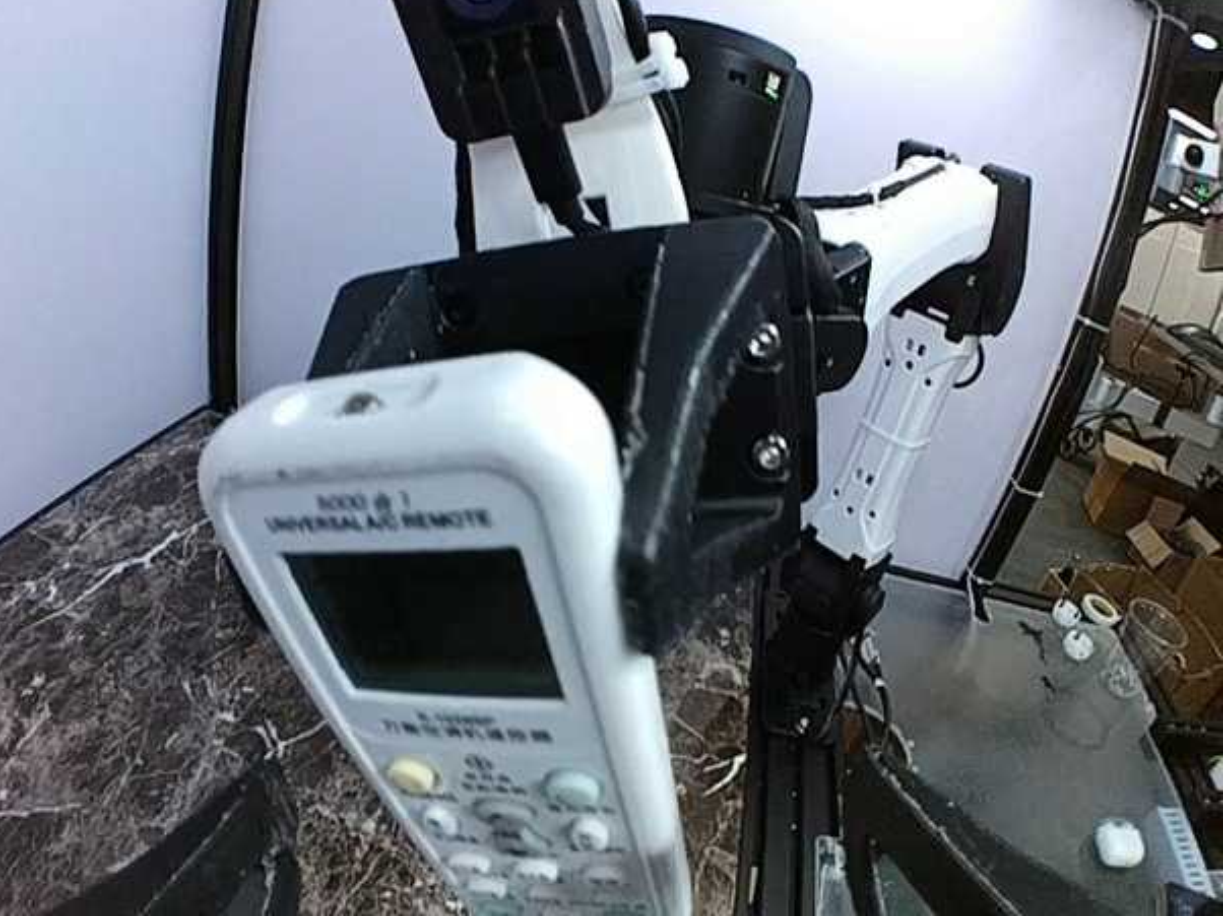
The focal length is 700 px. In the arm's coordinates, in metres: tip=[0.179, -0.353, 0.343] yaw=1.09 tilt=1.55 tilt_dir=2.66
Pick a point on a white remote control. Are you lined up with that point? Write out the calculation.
White remote control: pixel (417, 518)
Spot straight below the gripper: (572, 800)
Gap right in the picture ~ -0.024 m
Gap up in the picture ~ -0.006 m, ignoring height (the point only appears above the landing spot because of the viewpoint)
Picture right, in the arm's axes = (cos(yaw), sin(yaw)) = (cos(1.09), sin(1.09)) = (0.462, 0.887)
Picture up, in the arm's axes = (-sin(yaw), cos(yaw)) = (-0.887, 0.462)
Move = gap right * picture right + gap up * picture up = -0.024 * (0.462, 0.887) + (-0.006) * (-0.887, 0.462) = (-0.006, -0.024) m
New position = tip + move = (0.179, -0.353) + (-0.006, -0.024) = (0.173, -0.377) m
Distance to move = sqrt((-0.006)**2 + (-0.024)**2) = 0.025 m
Lined up (within 0.02 m)? 0.025 >= 0.02, so no
